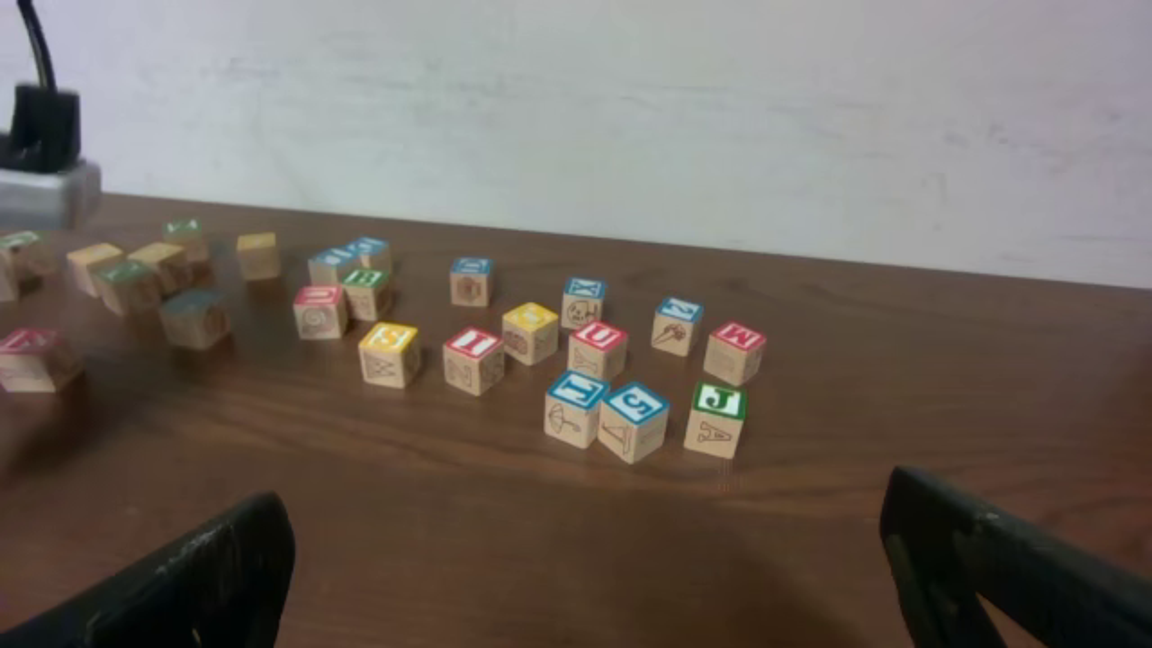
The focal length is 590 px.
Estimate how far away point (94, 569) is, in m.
0.27
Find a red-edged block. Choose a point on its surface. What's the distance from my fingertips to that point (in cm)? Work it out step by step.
Where the fingertips would meet: pixel (569, 536), depth ≈ 9.5 cm
Red-edged block: pixel (598, 342), depth ≈ 39.3 cm
Ahead = object depth - fingertip depth = 39.3 - 9.5 = 29.8 cm
Right of the fingertips ≈ 1.9 cm
Down from the fingertips ≈ -2.1 cm
Straight-line distance = √(ahead² + right² + down²) = √(29.8² + 1.9² + (-2.1)²) = 29.9 cm
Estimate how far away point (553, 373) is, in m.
0.41
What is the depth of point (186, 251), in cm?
50.4
